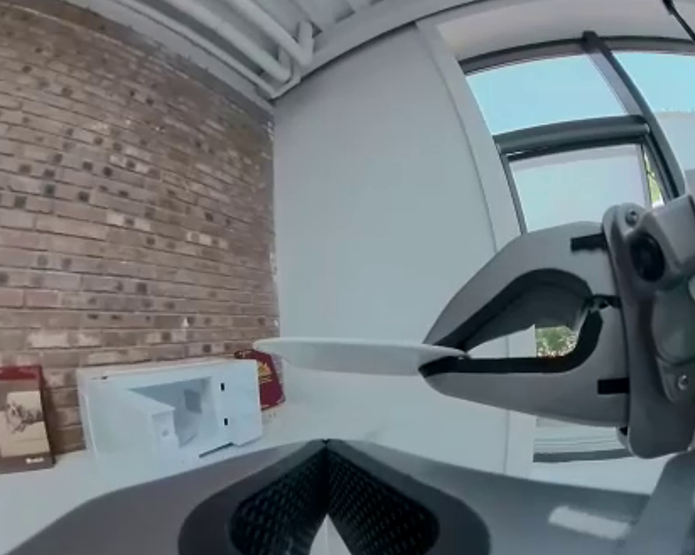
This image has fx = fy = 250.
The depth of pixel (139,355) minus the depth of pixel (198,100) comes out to -0.398 m.
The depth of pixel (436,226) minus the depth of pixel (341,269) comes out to -0.173 m.
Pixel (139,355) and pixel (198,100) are 1.228 m apart.
